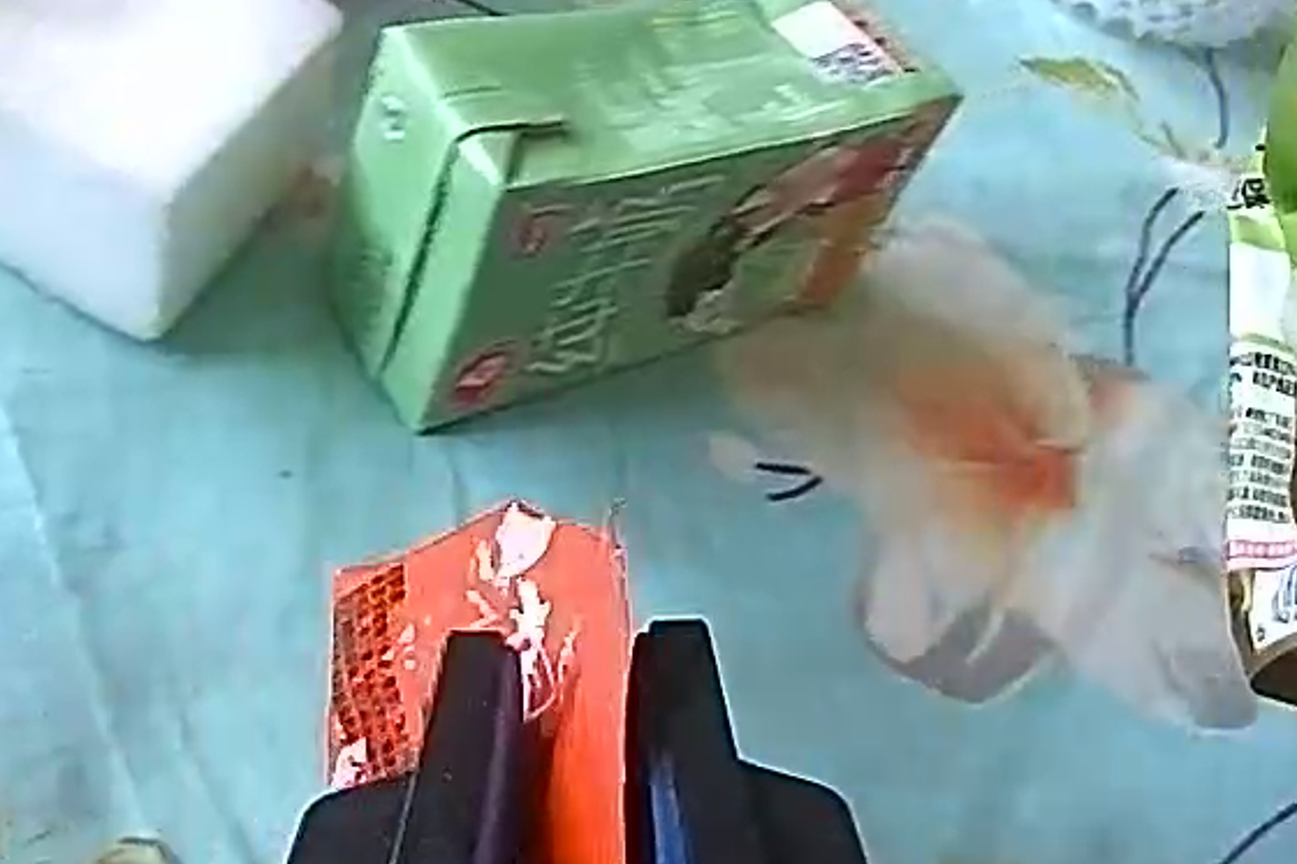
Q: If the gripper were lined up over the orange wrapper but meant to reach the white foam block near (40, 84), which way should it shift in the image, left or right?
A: Left
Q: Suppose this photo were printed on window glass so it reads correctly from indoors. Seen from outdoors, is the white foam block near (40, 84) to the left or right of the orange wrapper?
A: Right
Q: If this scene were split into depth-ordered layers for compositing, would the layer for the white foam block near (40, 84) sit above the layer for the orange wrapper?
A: No
